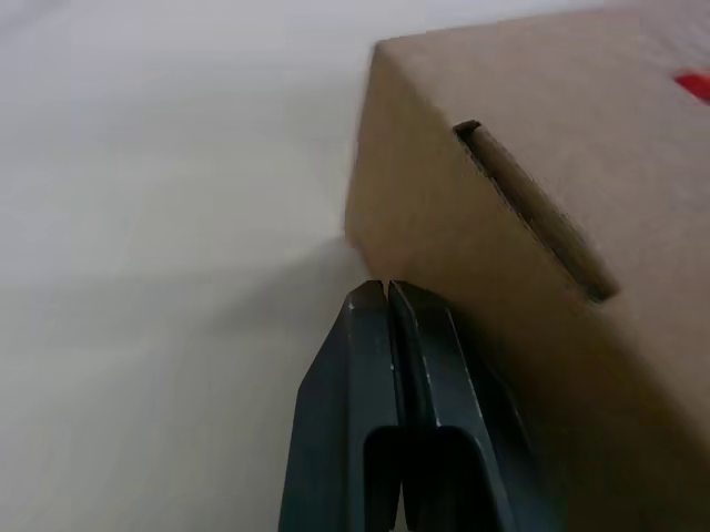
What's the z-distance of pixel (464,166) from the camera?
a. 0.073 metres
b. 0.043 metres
a
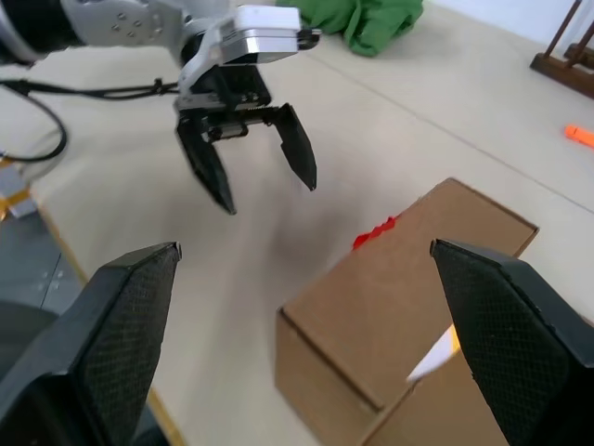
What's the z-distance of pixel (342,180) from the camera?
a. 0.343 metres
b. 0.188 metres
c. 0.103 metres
a
